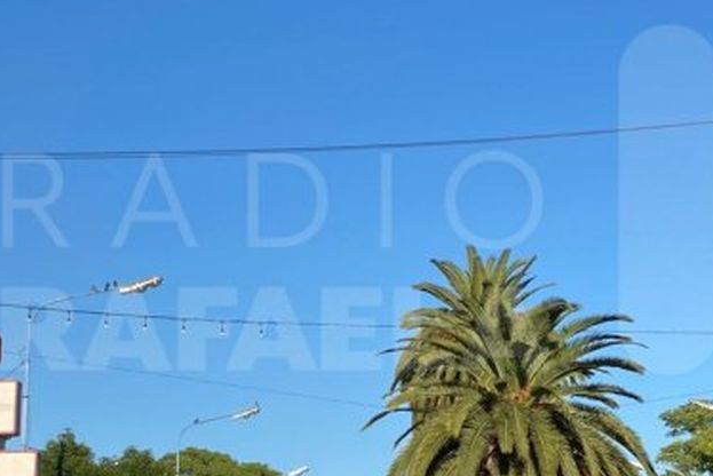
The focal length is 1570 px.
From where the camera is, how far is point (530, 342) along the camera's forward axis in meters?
37.8

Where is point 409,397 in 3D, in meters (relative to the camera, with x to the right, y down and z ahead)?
(1.27, 3.80, 37.47)

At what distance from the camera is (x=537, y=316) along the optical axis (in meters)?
38.1

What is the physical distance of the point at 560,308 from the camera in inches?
1511

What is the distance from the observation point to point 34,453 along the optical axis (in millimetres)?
33829

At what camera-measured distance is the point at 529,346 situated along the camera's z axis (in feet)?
124

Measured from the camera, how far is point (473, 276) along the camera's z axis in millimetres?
39558

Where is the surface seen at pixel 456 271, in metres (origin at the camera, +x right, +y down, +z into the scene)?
(2.53, 0.85, 39.66)

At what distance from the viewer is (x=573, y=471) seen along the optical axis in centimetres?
3600

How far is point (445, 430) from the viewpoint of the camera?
35.9 meters

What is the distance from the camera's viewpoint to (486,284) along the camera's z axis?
39655mm
